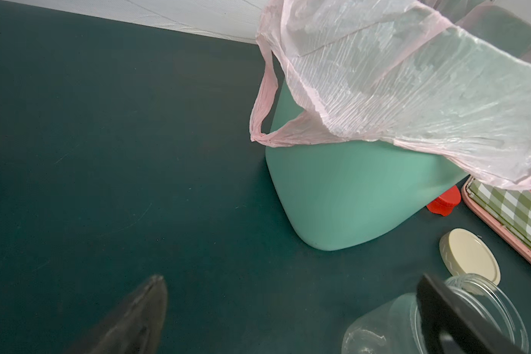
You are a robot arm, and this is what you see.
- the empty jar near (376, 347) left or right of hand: right
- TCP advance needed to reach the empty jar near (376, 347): 8.6 cm
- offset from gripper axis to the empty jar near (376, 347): 8.8 cm right, 20.1 cm down
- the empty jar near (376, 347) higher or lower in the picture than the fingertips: lower
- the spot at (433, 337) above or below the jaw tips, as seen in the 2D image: below
